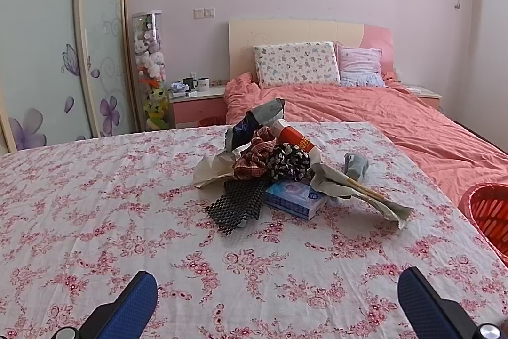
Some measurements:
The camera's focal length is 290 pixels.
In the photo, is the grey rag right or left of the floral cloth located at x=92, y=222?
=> right
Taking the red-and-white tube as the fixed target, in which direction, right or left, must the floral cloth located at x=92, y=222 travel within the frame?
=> right
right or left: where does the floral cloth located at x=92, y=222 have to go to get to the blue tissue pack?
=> right
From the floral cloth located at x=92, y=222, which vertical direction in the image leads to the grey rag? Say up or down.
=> up
